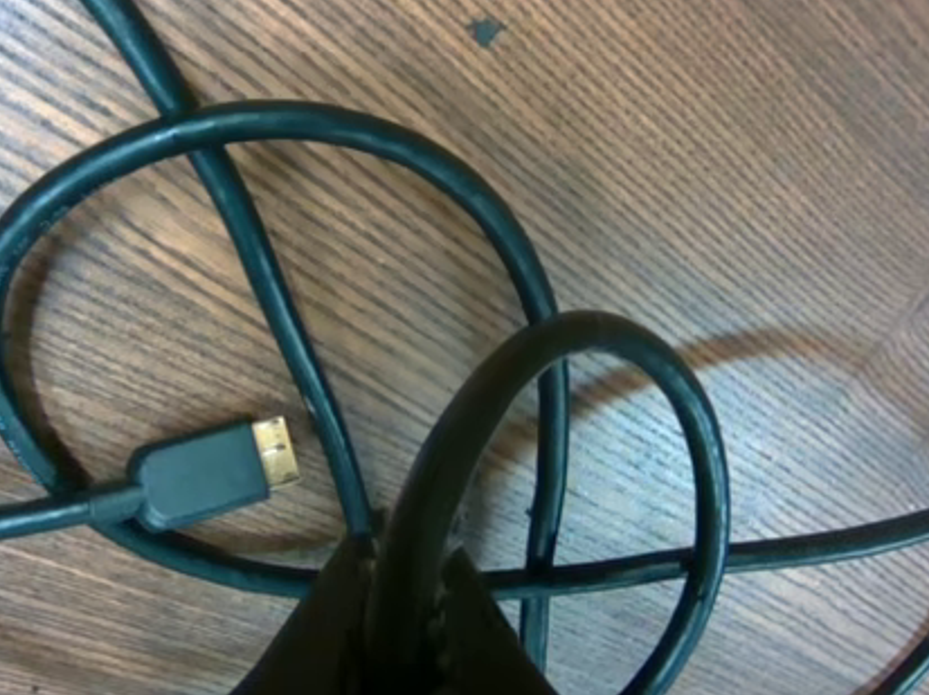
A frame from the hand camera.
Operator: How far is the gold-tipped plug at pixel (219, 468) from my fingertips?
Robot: The gap from the gripper tips to the gold-tipped plug at pixel (219, 468) is around 4.4cm.
